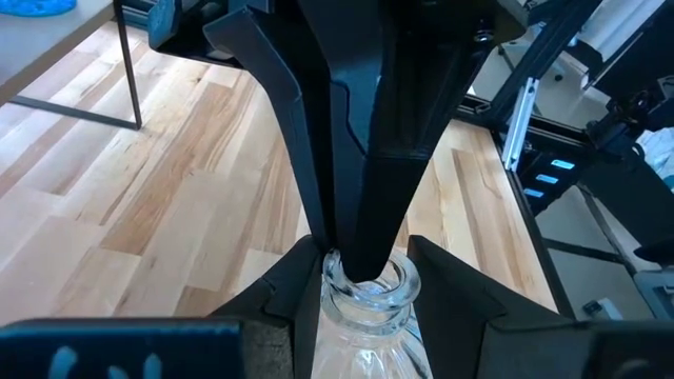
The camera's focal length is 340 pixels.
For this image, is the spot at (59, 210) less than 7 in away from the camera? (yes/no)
No.

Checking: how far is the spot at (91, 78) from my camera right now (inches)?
17.1

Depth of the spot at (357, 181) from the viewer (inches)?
3.3

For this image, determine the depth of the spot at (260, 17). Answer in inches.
3.3

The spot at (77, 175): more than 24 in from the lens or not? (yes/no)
No.

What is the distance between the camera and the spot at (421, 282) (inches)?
3.7

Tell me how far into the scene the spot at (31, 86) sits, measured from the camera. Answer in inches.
15.6

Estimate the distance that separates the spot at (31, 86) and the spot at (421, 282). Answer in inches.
20.1

